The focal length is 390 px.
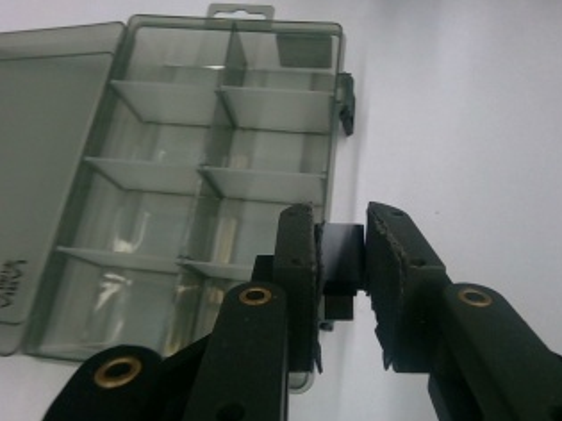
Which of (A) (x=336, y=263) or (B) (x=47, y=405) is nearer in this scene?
(A) (x=336, y=263)

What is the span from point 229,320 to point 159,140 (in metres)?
0.217

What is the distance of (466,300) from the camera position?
65 mm

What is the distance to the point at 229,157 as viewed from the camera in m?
0.247

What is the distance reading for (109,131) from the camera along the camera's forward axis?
0.230 m

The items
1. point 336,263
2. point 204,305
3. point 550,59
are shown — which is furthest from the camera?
point 550,59

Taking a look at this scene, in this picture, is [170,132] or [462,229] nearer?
[462,229]

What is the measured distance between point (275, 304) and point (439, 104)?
22.6 centimetres

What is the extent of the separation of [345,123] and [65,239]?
0.537ft

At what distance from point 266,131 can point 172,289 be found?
0.370 ft

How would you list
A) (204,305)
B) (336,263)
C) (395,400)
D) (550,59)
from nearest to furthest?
1. (336,263)
2. (395,400)
3. (204,305)
4. (550,59)

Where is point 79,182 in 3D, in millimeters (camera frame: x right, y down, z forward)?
(-105, -15, 210)

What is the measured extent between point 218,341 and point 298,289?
0.068 ft

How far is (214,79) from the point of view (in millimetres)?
268

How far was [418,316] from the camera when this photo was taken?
71 mm

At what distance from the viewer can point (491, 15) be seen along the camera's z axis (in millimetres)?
266

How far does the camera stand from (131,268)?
0.735 feet

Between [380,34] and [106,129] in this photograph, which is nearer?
[106,129]

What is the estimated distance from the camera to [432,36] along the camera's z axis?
265 mm

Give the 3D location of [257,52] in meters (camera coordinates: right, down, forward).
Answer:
(-0.015, -0.102, 0.250)

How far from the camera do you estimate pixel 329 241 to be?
0.109 meters

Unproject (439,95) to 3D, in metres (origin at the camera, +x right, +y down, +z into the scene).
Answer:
(0.105, -0.076, 0.249)

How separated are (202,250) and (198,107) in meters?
0.088
